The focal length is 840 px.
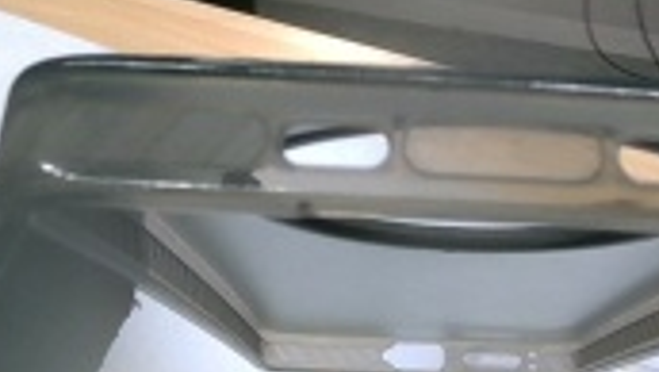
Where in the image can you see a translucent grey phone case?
(499,216)

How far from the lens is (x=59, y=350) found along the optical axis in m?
0.084

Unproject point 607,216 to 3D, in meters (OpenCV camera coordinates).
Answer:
(0.020, 0.002, 0.059)

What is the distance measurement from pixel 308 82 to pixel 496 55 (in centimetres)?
168.0

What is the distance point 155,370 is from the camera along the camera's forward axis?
1.190ft

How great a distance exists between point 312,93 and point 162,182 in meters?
0.012

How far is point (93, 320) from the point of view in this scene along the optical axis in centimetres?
9.1

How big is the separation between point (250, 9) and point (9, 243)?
61.38 inches

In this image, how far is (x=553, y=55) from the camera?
1.649 m

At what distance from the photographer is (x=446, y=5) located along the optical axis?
1.856 m

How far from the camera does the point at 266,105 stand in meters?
0.060

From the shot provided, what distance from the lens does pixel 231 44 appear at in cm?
58.7

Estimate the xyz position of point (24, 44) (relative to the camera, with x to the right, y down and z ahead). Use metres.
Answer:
(-0.209, -0.099, 0.584)

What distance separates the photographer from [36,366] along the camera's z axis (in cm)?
7.9
